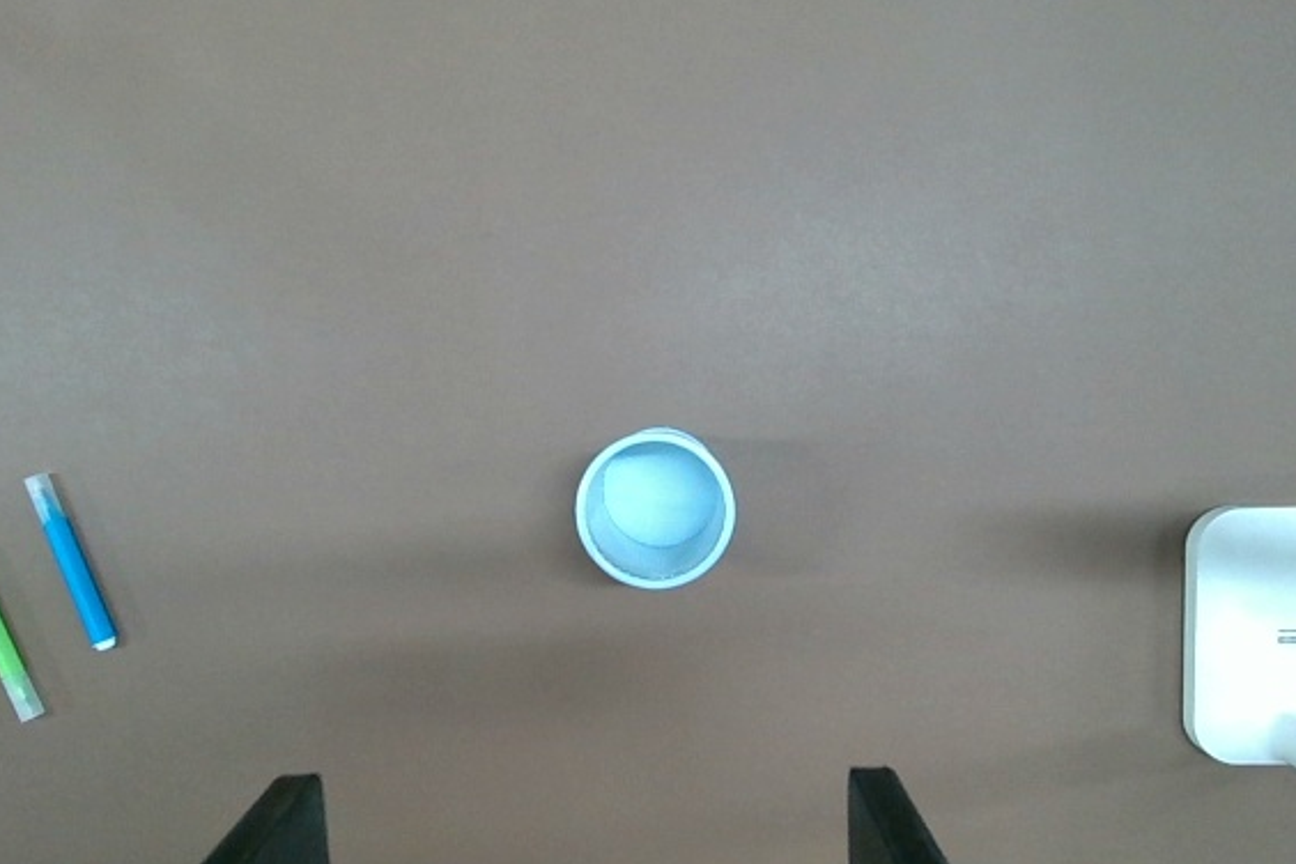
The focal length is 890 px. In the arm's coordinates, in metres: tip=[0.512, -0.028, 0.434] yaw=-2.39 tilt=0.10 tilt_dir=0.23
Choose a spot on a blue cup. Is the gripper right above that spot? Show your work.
Blue cup: at (653, 511)
Where the gripper would land: (682, 515)
Offset right in the image ≈ -0.019 m
Offset up in the image ≈ 0.003 m
Image right, in the arm's axes = (cos(yaw), sin(yaw)) = (cos(-2.39), sin(-2.39)) = (-0.731, -0.683)
Image up, in the arm's axes = (-sin(yaw), cos(yaw)) = (0.683, -0.731)
Move = offset right * image right + offset up * image up = -0.019 * (-0.731, -0.683) + 0.003 * (0.683, -0.731) = (0.016, 0.011) m
Goal = tip + move = (0.512, -0.028) + (0.016, 0.011) = (0.528, -0.017) m
Length of the move = sqrt(0.016^2 + 0.011^2) = 0.019 m
Lined up (within 0.02 m)? 0.019 < 0.02, so yes
